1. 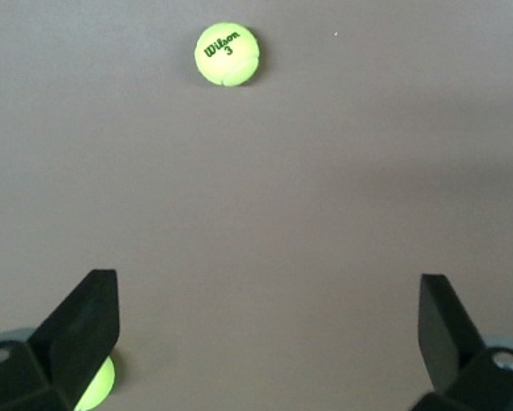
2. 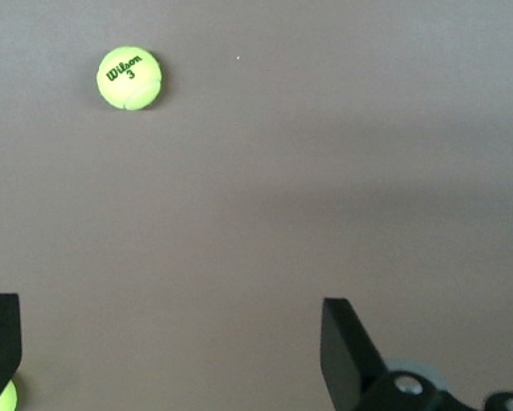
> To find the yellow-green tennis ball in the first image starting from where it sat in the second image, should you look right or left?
right
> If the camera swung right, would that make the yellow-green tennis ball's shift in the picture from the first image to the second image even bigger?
yes
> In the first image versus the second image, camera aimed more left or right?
left
